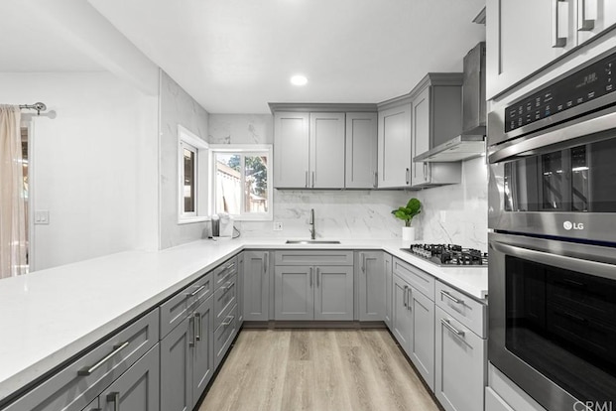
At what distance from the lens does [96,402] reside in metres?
0.99

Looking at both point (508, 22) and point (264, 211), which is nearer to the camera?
point (508, 22)

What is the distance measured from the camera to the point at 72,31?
177cm

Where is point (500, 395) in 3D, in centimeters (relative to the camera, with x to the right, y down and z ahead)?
(76, 75, 126)

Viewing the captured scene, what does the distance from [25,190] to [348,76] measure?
2.92 meters

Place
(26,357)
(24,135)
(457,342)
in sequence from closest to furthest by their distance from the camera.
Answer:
(26,357)
(457,342)
(24,135)

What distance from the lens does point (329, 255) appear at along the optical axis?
3292mm

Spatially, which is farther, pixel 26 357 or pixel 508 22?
pixel 508 22

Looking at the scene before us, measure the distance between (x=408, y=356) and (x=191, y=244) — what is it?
2.21 meters

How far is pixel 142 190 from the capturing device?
267cm

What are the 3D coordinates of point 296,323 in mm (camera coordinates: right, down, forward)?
(-124, 1230, 3342)

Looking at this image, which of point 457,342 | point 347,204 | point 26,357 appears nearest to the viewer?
point 26,357

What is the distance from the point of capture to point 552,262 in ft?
3.08

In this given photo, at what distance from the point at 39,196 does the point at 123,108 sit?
102 centimetres

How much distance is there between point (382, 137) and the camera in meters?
3.55

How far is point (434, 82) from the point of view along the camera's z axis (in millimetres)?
2773

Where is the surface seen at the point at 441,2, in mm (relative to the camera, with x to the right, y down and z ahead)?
(743, -1125, 1759)

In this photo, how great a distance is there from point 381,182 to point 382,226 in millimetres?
642

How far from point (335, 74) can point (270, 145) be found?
147 centimetres

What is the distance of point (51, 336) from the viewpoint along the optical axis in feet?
3.00

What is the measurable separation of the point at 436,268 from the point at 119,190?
2.54 meters

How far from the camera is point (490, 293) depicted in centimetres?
128

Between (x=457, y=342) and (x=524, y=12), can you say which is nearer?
(x=524, y=12)
